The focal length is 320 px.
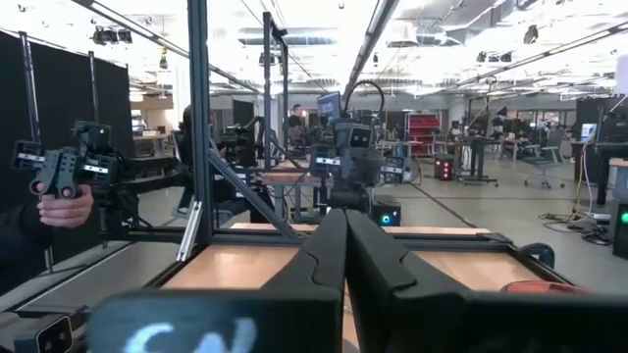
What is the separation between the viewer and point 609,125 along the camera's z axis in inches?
108.72

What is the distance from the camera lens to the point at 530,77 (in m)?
4.228

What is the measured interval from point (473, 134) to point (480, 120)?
225mm

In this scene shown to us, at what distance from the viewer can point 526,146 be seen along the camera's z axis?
4286mm

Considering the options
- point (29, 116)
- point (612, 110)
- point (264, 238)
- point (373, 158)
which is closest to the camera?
point (373, 158)

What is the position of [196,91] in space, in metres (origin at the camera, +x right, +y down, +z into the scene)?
(-0.264, -0.189, 0.727)

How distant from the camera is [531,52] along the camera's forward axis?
409.4 centimetres

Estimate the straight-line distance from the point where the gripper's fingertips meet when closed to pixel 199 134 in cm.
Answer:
70.6

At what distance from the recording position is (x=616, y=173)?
2.636 meters

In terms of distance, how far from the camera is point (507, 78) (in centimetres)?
425.5

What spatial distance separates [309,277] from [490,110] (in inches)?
201.14

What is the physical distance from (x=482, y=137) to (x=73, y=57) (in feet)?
14.948

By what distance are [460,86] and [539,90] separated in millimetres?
1055

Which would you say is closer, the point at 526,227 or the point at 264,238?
the point at 264,238

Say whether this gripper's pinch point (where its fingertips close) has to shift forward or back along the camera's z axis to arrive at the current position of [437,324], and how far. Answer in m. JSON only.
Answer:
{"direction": "back", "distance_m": 0.067}

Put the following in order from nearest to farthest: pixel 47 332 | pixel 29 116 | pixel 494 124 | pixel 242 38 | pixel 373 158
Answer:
pixel 47 332, pixel 373 158, pixel 29 116, pixel 242 38, pixel 494 124

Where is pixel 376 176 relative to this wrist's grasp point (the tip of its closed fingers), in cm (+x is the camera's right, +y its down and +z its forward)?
(10.6, -1.5, 46.6)

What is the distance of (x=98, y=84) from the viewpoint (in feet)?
7.027

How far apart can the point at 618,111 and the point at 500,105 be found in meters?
1.737

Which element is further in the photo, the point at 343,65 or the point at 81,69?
the point at 343,65

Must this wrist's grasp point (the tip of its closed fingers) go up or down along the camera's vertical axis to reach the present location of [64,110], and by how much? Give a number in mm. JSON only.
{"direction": "up", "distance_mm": 400}

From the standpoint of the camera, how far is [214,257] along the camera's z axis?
71.9cm

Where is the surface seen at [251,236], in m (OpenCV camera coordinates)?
(-0.153, 0.161, 0.810)

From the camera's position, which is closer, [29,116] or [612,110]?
[29,116]

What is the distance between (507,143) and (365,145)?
4.609 metres

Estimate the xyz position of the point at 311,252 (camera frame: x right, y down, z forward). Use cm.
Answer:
(0.0, 1.8, 7.1)

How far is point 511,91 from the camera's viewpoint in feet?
14.151
